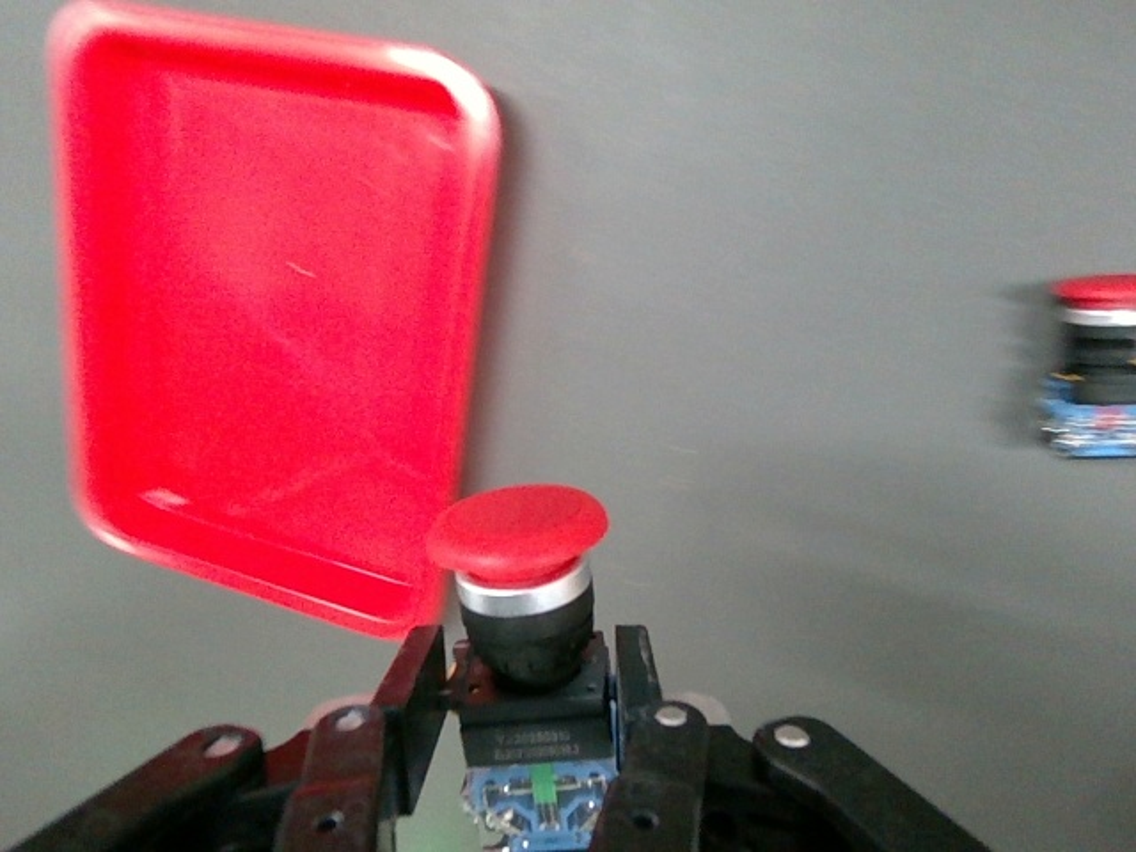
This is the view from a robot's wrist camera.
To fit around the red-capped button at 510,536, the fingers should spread 3.6 centimetres.
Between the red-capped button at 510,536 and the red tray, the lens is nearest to the red-capped button.
